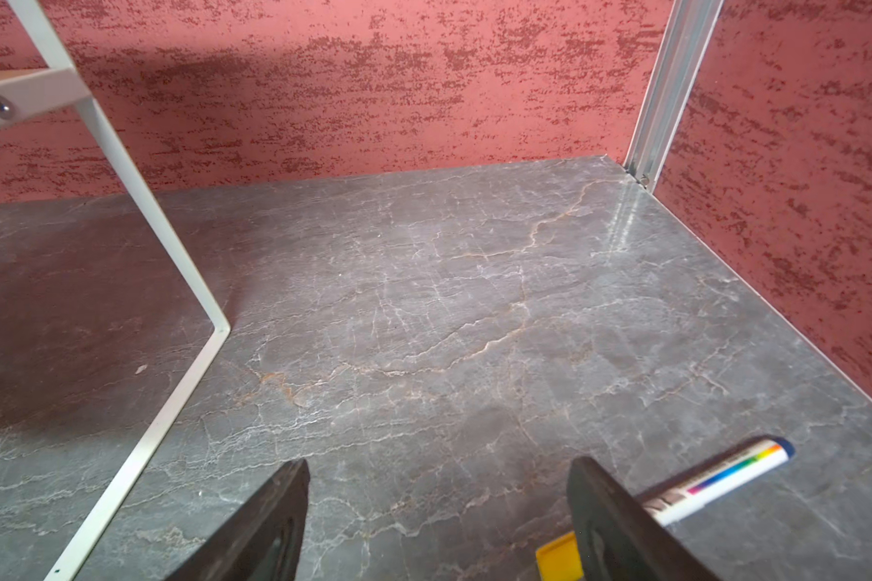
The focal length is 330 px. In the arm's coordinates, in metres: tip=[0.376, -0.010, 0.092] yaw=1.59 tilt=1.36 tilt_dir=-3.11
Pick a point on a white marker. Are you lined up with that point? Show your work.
White marker: pixel (724, 474)
Where the gripper would land if it went straight down: (448, 566)
Offset right in the picture: about 0.131 m
Offset up in the picture: about 0.028 m
Picture right, in the arm's axes = (cos(yaw), sin(yaw)) = (cos(1.59), sin(1.59)) = (-0.019, 1.000)
Picture up, in the arm's axes = (-sin(yaw), cos(yaw)) = (-1.000, -0.019)
Move = offset right * picture right + offset up * picture up = 0.131 * (-0.019, 1.000) + 0.028 * (-1.000, -0.019) = (-0.030, 0.130) m
Target = tip + move = (0.376, -0.010) + (-0.030, 0.130) = (0.346, 0.120) m
Length of the move = sqrt((-0.030)^2 + 0.130^2) = 0.133 m
Lined up (within 0.02 m)? 0.133 >= 0.02, so no
